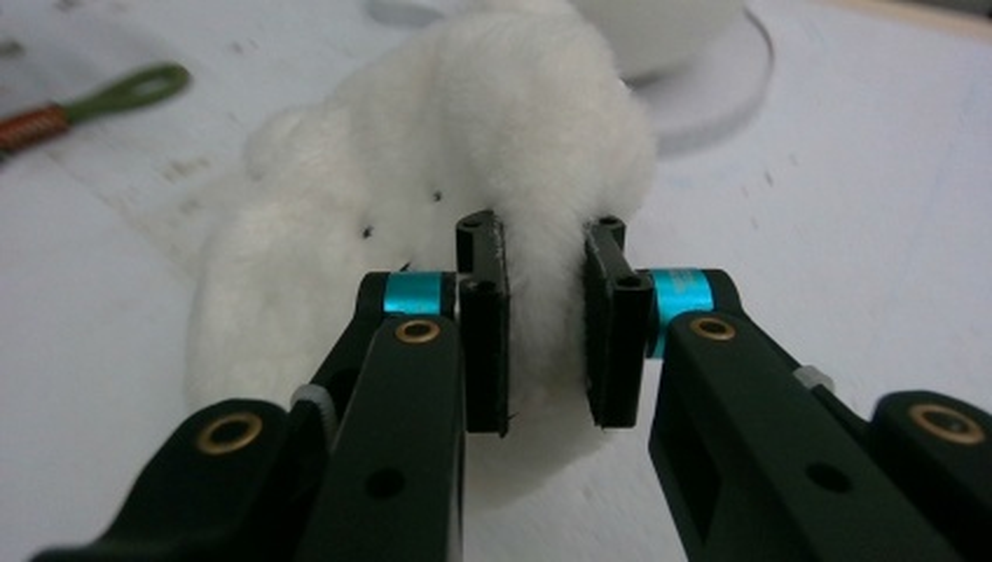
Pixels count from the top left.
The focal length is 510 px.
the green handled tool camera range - 29.4 cm
